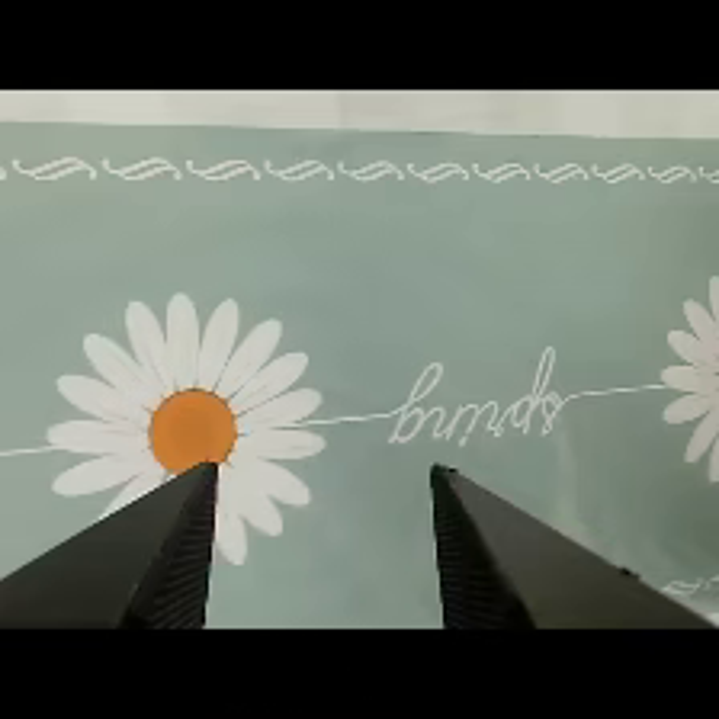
How far is the point at x=396, y=136 from me, looking through this camera (centimeters)?
about 36.6 cm
Tell me how far into the scene the point at x=187, y=406 sits, measured from the camera. Report lengths in centimeters.
about 33.6 cm
What's the range from the camera to the point at x=251, y=380 (centimeters)?
about 34.6 cm
Estimate the camera's range to the point at x=386, y=470. Report lengths in centimeters.
about 36.9 cm
